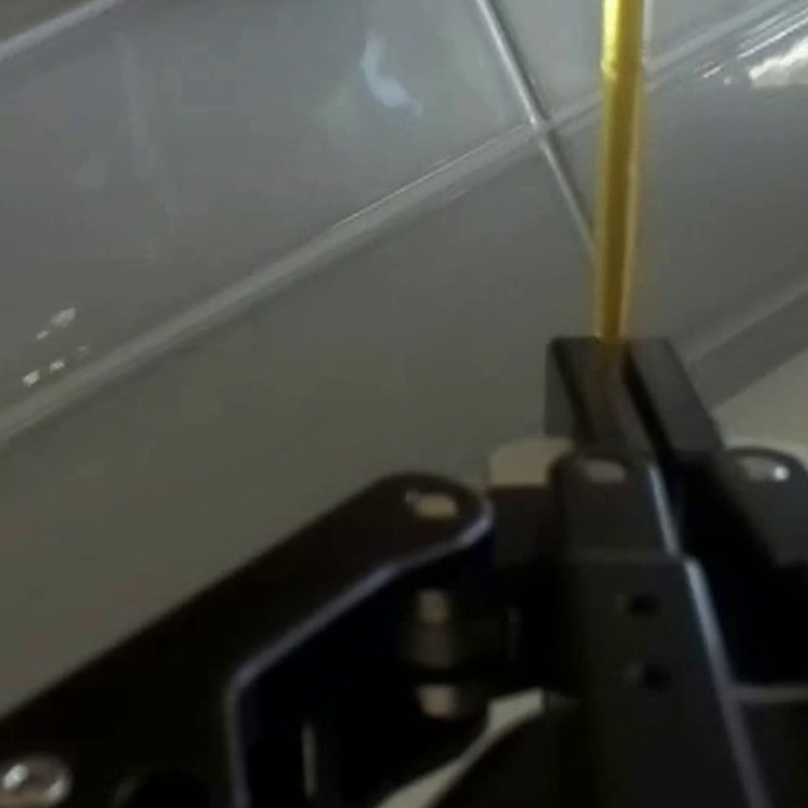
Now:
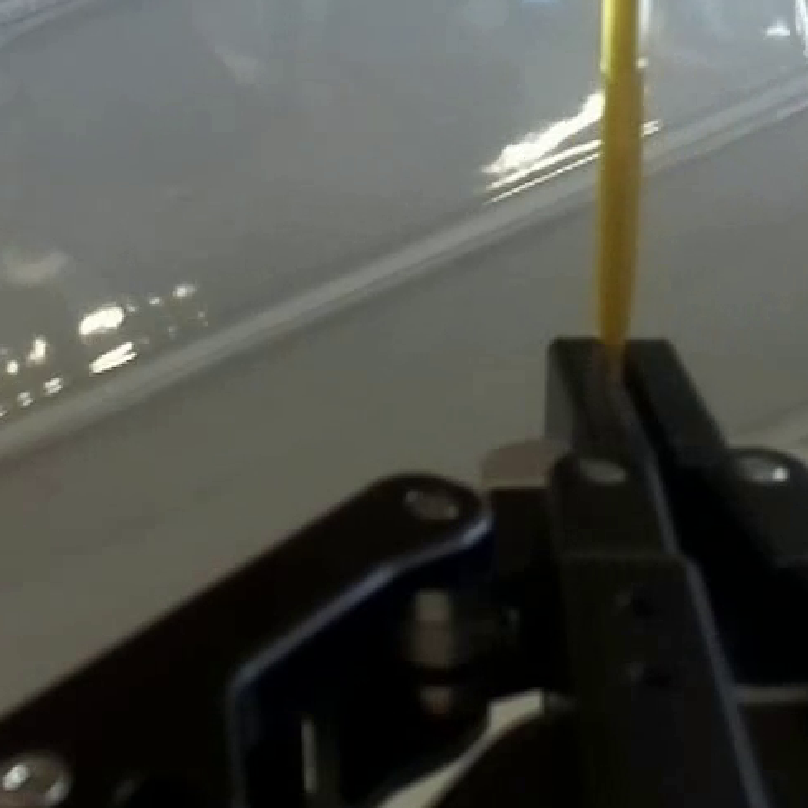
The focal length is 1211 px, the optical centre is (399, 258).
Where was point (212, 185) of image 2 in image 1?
[18, 268]
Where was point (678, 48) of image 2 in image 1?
[409, 118]
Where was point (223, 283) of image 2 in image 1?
[37, 351]
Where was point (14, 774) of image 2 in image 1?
on the gripper
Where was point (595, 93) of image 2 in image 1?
[344, 160]
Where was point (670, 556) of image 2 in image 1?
on the gripper
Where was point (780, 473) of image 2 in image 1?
on the gripper
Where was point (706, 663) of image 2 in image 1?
on the gripper
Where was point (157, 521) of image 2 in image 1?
out of view
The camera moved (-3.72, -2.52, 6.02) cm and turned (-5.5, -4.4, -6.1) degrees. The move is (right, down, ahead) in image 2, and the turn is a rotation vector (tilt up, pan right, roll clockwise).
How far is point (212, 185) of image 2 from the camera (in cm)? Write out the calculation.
Match in image 1: (18, 268)
Lens distortion: small
Without the rotation = (18, 268) rotated by (5.5, 4.4, 6.1) degrees = (123, 118)
Parallax in x = 123 - 212 = -89 px
Pixels from centre = 123 - 399 = -276 px
Depth = (focal length * move right - pixels from centre * move ahead) / parallax = (1211 * (-3.72) - (-276) * 6.02) / (-89) = (-4504.92 - (-1661.52)) / (-89) = -2843.4 / (-89) = 31.9 cm
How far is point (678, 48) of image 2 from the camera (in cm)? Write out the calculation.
Match in image 1: (409, 118)
Lens distortion: small
Without the rotation = (409, 118) rotated by (5.5, 4.4, 6.1) degrees = (524, 5)
Parallax in x = 524 - 678 = -154 px
Pixels from centre = 524 - 399 = 125 px
Depth = (focal length * move right - pixels from centre * move ahead) / parallax = (1211 * (-3.72) - 125 * 6.02) / (-154) = (-4504.92 - 752.5) / (-154) = -5257.42 / (-154) = 34.1 cm
